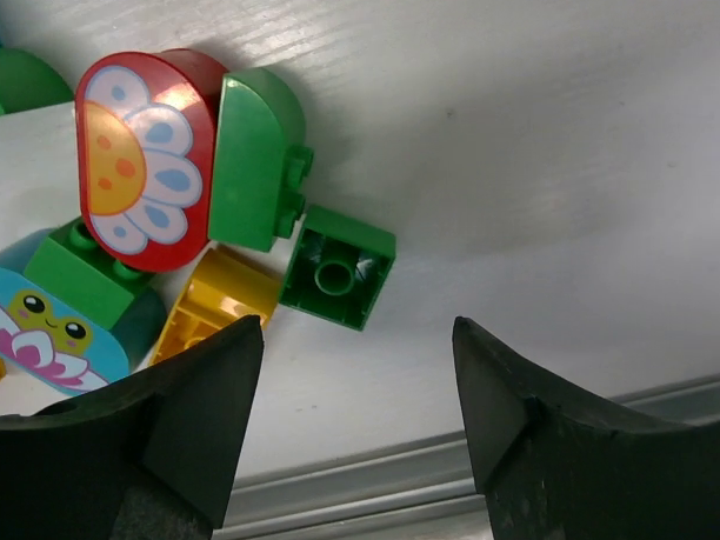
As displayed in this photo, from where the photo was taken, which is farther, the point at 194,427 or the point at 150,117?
the point at 150,117

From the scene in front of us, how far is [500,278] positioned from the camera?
17.3 centimetres

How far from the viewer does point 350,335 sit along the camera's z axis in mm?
189

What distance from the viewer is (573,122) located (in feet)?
0.481

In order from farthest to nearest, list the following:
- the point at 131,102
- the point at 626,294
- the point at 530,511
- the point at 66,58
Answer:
the point at 626,294
the point at 66,58
the point at 131,102
the point at 530,511

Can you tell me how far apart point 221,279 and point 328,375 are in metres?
0.064

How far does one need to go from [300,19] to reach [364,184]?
5.4cm

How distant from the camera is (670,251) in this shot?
16.4 cm

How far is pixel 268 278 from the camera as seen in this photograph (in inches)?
6.89

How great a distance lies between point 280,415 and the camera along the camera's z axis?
0.696ft

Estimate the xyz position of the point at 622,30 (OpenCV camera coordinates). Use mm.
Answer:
(78, -71, 134)

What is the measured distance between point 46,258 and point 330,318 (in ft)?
0.302

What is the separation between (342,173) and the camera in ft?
0.523

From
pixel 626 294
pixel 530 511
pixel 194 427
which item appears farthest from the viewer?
pixel 626 294

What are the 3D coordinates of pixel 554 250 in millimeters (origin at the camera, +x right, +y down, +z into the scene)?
(71, -7, 167)

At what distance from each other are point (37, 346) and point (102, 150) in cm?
8.0

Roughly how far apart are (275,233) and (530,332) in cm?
10.9

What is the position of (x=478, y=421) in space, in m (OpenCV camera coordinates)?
(0.029, 0.038, 0.114)

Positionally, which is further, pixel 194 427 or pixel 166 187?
pixel 166 187

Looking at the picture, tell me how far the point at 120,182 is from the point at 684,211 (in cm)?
18.3

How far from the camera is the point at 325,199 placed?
164 mm

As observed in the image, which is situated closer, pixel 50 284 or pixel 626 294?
pixel 50 284

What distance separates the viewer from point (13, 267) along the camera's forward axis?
15.1cm
